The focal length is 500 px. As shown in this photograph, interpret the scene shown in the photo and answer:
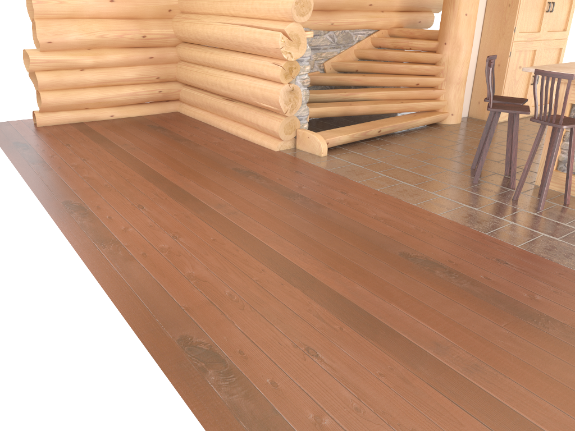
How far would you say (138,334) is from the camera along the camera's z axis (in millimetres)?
3013

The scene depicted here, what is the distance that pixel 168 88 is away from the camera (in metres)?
8.69

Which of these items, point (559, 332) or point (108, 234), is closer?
point (559, 332)

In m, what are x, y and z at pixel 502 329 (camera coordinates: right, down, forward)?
(1.35, 0.72, 3.13)

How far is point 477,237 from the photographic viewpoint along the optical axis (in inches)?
172

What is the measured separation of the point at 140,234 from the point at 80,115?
4603mm

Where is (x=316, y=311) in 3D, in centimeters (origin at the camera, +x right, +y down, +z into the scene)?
(19, 63, 327)

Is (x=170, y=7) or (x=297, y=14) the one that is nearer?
(x=297, y=14)

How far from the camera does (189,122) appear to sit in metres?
8.20

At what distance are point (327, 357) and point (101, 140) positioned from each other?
545 cm

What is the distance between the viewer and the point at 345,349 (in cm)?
292

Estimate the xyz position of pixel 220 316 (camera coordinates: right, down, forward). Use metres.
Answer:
(-0.43, 0.65, 3.20)

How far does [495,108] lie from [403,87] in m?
3.25

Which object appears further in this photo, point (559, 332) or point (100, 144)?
point (100, 144)

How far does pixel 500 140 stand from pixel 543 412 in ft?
18.9

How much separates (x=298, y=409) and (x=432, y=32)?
7.45m

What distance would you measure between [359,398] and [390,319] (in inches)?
29.7

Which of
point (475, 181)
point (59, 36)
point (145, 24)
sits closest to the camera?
point (475, 181)

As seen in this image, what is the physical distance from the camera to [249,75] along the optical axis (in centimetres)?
707

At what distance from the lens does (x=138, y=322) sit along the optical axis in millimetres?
3126

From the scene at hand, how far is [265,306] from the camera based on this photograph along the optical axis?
3.31m

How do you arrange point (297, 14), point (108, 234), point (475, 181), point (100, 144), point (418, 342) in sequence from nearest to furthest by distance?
1. point (418, 342)
2. point (108, 234)
3. point (475, 181)
4. point (297, 14)
5. point (100, 144)

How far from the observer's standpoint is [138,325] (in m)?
3.10
